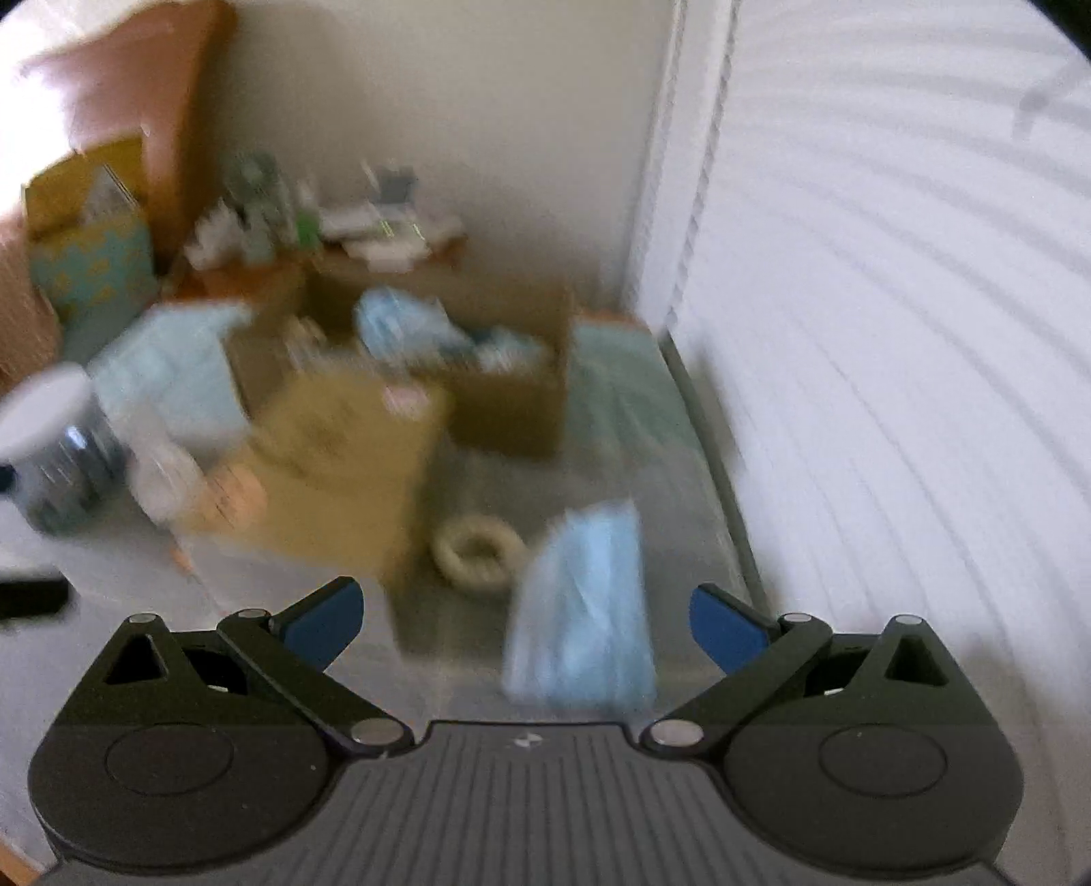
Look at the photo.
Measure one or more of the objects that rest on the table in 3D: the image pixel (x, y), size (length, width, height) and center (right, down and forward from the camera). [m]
- light blue plastic packet: [578, 634], [0.087, 0.059, 0.042], [0.012, 0.072, 0.209] m

